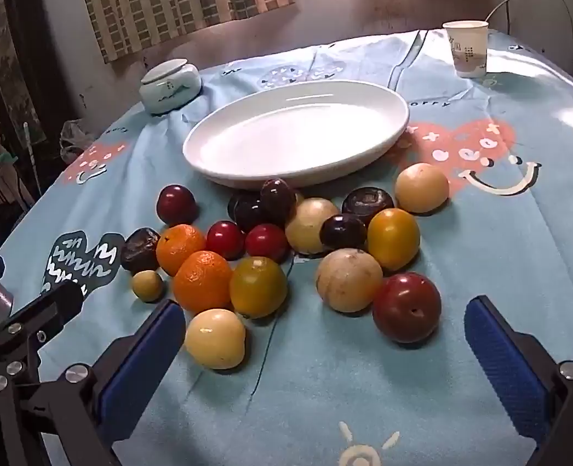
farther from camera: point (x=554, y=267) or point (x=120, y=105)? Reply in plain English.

From the camera's viewpoint, the farther of point (x=554, y=267) and point (x=120, y=105) is point (x=120, y=105).

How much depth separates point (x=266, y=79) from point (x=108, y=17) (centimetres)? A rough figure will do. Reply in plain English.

Behind point (x=266, y=79), at a greater camera distance, sits point (x=108, y=17), by 52 cm.

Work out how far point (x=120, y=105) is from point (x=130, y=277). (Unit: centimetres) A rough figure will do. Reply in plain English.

As the crow flies, point (x=120, y=105) to point (x=130, y=277) is 146 cm.

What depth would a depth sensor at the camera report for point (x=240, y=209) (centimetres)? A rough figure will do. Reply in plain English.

The z-distance from the camera to point (x=240, y=209) is 27 cm.

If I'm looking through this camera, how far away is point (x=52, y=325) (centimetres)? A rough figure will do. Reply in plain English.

From the lens, point (x=52, y=325) is about 12 cm away.

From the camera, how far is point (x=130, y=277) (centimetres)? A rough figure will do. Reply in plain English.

The distance from the camera to point (x=130, y=277) is 28 cm.

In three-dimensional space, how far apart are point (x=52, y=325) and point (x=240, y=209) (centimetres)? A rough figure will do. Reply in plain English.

Taking depth into account, point (x=52, y=325) and point (x=240, y=209) are 18 cm apart.

